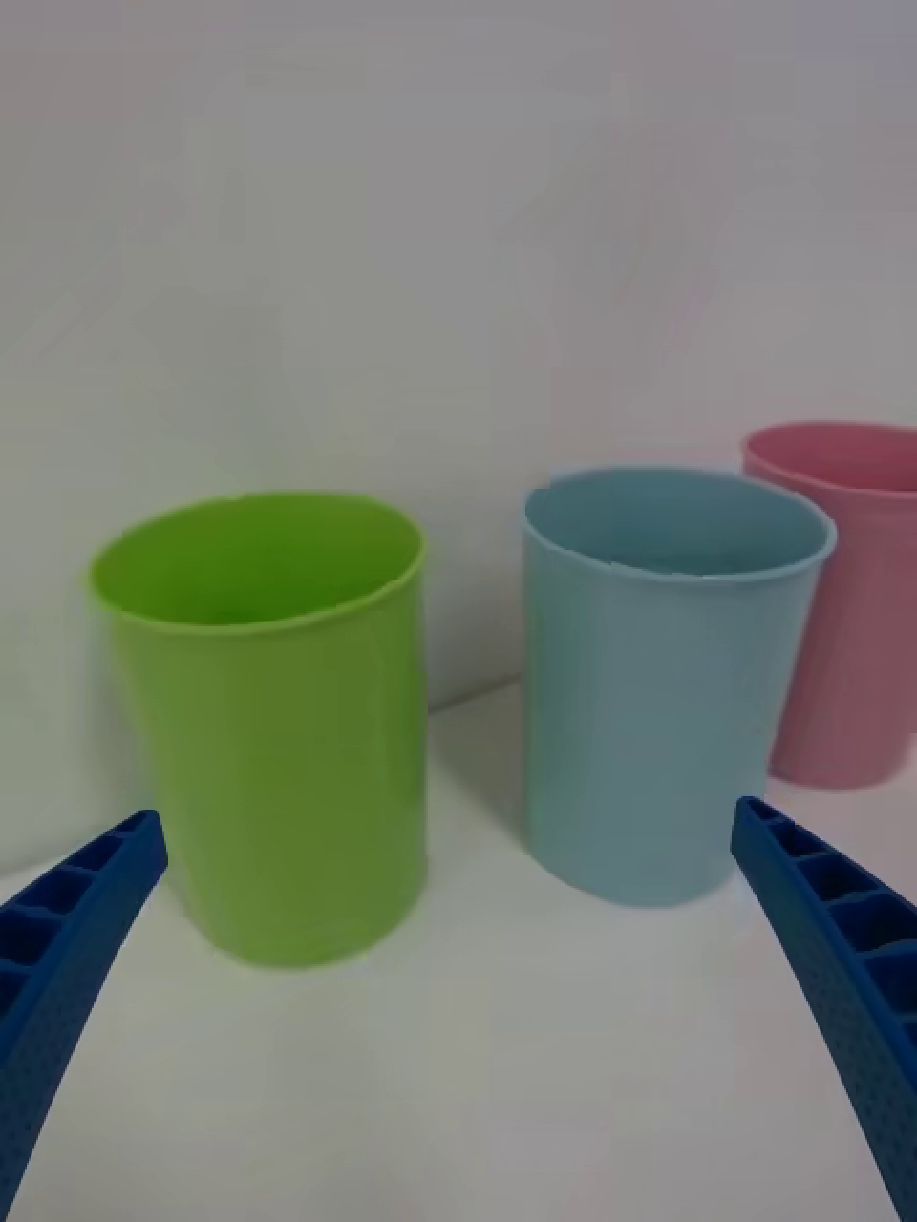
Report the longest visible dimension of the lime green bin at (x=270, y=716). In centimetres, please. 26.4 cm.
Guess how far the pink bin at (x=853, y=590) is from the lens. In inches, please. 18.0 in.
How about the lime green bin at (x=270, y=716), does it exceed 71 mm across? Yes.
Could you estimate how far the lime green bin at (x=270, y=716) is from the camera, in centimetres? 32.9 cm.
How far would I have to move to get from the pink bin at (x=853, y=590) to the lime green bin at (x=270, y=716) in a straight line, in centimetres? 35.5 cm.
